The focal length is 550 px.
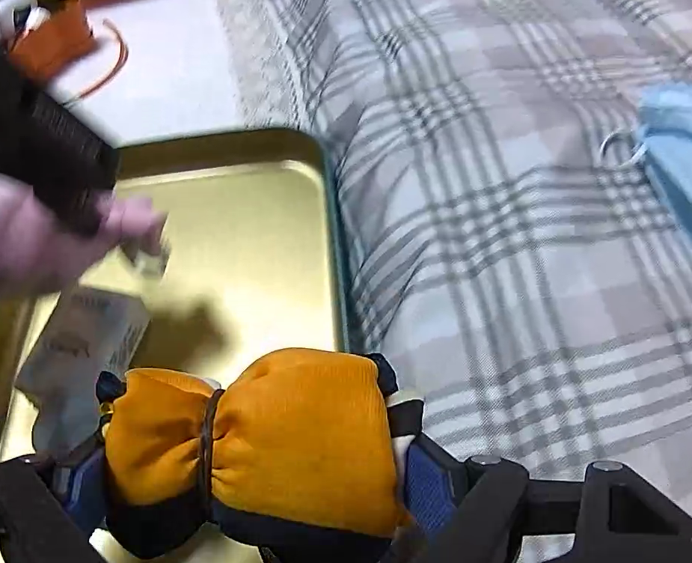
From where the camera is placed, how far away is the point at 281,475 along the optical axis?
0.11 m

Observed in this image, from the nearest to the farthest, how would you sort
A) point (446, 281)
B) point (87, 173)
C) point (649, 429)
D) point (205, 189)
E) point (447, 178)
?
point (87, 173)
point (649, 429)
point (446, 281)
point (447, 178)
point (205, 189)

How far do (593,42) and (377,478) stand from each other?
0.33 m

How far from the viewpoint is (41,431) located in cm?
24.4

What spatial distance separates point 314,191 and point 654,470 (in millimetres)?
257

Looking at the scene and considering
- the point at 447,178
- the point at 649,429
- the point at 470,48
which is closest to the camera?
the point at 649,429

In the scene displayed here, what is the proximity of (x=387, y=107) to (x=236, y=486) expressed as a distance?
0.851 feet

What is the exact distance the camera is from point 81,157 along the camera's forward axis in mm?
152

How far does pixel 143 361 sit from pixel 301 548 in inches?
8.19

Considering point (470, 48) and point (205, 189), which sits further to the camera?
point (205, 189)

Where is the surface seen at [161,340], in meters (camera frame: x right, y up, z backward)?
(-0.102, -0.033, -0.297)

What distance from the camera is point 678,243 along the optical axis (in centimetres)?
23.6

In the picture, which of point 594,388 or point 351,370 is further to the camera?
point 594,388

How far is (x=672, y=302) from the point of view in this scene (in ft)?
0.71

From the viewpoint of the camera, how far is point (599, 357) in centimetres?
20.4

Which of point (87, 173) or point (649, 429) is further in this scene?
point (649, 429)

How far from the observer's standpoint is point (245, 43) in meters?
0.50

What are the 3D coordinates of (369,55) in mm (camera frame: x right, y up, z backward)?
(19, 155, -364)

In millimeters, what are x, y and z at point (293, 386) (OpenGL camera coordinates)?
(-11, -22, -117)

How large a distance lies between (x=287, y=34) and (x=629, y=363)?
1.385 ft

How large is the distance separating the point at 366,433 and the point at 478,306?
0.13 meters

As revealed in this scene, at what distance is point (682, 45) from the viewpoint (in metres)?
0.32

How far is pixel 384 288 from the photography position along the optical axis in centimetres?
27.0
